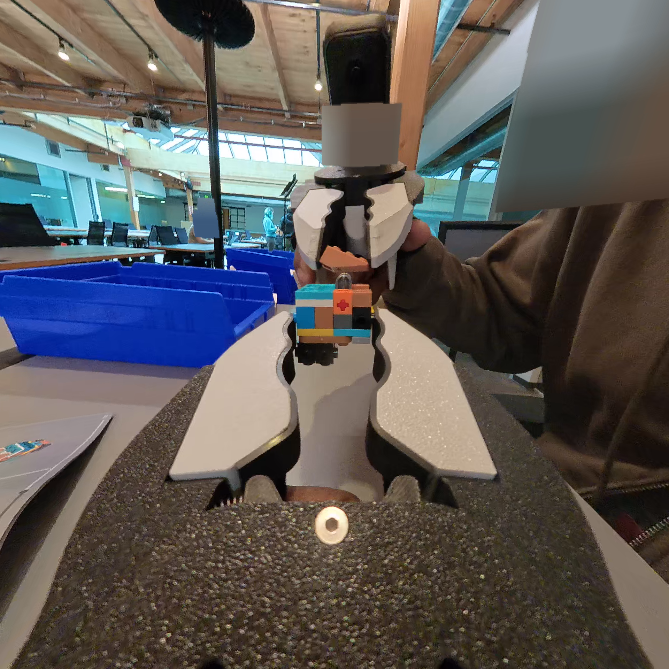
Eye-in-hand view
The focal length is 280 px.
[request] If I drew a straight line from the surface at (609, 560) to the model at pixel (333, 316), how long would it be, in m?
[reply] 0.227 m.
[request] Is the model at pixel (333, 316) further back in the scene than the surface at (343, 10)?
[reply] Nope.
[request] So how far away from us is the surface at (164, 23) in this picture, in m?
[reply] 3.295 m.
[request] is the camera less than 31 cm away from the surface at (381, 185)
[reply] Yep.
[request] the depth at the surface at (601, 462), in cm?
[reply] 24.2 cm.
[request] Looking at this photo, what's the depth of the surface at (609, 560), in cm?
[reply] 17.0 cm.
